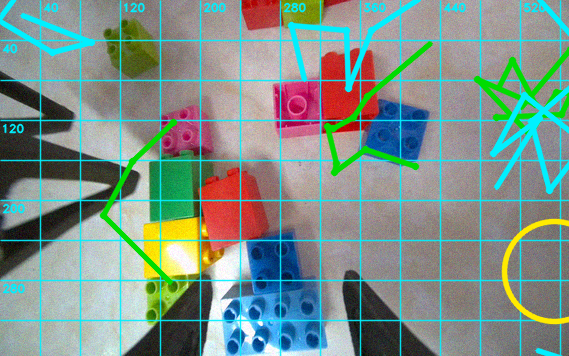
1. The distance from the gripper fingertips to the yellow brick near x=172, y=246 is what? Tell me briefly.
Around 3.1 inches, I'd say.
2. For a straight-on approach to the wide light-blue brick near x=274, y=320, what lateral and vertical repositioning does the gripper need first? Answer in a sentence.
That's 0.1 inches to the left and 1.9 inches down.
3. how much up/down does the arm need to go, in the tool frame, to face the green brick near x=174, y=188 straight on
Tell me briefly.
Target offset 0.7 inches up.
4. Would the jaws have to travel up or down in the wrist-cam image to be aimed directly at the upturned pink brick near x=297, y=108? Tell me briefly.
Up.
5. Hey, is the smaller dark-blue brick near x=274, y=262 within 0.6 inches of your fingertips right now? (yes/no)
no
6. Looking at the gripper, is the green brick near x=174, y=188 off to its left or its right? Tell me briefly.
Looks like left.
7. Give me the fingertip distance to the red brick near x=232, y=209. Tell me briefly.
Looks like 2.0 inches.
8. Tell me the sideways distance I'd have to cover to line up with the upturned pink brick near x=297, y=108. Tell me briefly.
From here, 0.5 inches to the right.
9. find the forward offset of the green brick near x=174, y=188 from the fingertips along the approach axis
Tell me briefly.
Still 2.1 inches.
